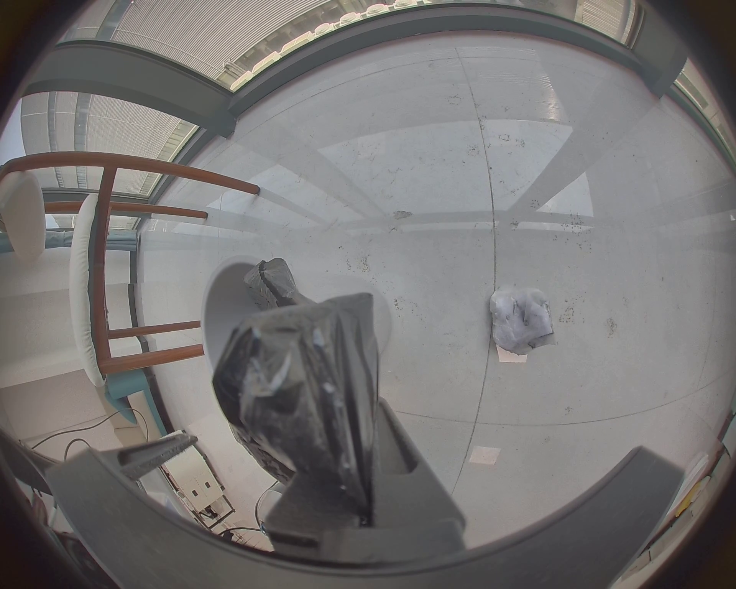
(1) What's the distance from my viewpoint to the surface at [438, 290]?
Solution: 34.0 centimeters
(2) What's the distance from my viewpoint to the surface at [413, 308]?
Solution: 36.0 centimeters
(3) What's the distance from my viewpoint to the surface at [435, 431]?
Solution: 35.8 centimeters
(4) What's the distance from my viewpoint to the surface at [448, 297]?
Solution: 33.4 centimeters
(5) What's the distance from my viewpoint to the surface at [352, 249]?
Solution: 39.6 centimeters
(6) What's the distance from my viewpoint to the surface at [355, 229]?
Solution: 39.0 centimeters
